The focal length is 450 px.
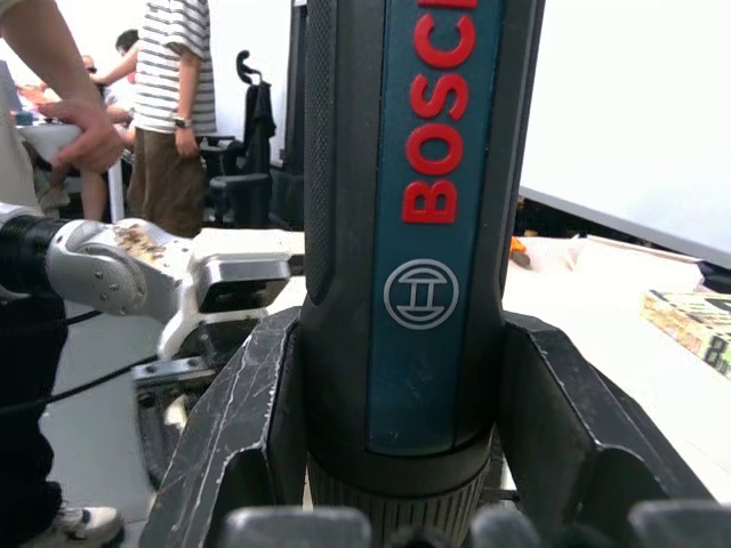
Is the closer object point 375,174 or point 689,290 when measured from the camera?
point 375,174

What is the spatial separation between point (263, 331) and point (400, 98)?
44 mm

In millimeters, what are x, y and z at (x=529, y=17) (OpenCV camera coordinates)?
(22, -35, 62)

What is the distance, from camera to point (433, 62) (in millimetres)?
61

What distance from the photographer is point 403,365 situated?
0.240ft

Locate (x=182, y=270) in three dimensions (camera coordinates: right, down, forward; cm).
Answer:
(-11.7, 0.0, 27.9)

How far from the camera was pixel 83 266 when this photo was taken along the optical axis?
289mm

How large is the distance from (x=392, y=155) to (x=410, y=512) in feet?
0.204

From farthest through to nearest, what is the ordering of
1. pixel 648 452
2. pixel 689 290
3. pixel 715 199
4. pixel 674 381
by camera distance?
1. pixel 715 199
2. pixel 689 290
3. pixel 674 381
4. pixel 648 452

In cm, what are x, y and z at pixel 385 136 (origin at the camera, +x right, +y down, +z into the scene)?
(0.2, -1.9, 6.3)

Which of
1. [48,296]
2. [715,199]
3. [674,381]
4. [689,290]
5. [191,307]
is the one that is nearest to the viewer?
[191,307]

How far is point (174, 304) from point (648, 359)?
453 millimetres

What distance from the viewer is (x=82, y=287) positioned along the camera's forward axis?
0.295m

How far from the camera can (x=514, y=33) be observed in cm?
6.2

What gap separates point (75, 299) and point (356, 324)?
30.4 centimetres

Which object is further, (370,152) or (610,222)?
(610,222)

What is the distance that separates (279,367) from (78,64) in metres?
0.728

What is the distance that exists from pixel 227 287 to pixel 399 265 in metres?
0.154

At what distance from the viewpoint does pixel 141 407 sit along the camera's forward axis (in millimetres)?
197

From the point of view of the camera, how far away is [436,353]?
73mm

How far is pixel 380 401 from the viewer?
0.075 meters

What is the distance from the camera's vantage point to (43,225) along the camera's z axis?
299 millimetres

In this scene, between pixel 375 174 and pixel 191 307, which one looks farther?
pixel 191 307
